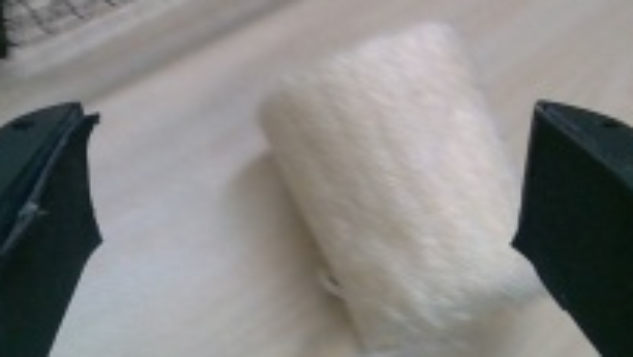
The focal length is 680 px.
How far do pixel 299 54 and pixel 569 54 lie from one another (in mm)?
124

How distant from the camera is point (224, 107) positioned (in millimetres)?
235

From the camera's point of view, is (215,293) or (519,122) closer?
(215,293)

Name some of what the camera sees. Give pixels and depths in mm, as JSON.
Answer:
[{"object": "roll", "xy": [398, 181], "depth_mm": 172}]

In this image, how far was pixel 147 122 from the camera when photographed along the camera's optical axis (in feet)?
0.729

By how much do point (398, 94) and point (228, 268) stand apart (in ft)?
0.251

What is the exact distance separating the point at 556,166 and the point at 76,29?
186 millimetres

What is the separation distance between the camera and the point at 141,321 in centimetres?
19.4

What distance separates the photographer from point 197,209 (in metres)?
0.215

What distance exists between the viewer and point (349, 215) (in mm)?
178

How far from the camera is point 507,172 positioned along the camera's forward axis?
18.0cm

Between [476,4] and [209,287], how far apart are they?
6.91 inches

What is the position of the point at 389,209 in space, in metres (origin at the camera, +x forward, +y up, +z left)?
(0.172, -0.007, -0.017)

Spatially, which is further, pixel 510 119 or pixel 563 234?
pixel 510 119

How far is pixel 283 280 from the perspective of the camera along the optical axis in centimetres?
21.4

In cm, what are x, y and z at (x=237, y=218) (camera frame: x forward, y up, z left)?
(21.8, -1.3, 2.6)

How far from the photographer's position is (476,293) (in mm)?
166

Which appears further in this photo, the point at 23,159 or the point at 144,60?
the point at 144,60
